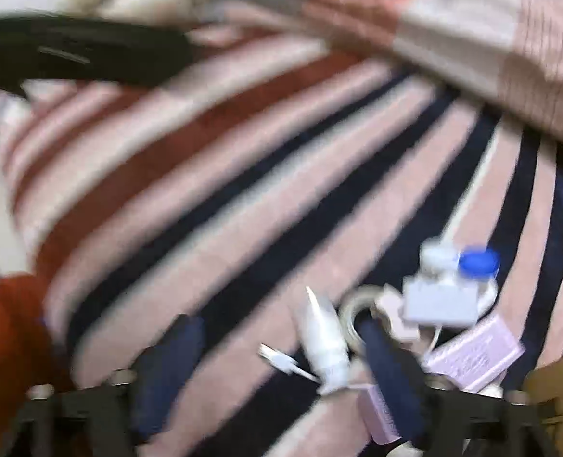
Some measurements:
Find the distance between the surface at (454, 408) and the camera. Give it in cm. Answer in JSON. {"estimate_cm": 6.0}
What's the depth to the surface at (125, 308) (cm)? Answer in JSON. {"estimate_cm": 17.5}
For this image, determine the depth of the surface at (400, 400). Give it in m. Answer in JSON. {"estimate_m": 0.075}
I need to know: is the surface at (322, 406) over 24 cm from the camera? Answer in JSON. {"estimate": false}
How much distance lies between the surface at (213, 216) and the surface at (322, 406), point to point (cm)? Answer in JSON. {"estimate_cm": 15.0}
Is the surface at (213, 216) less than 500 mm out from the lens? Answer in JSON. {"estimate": true}
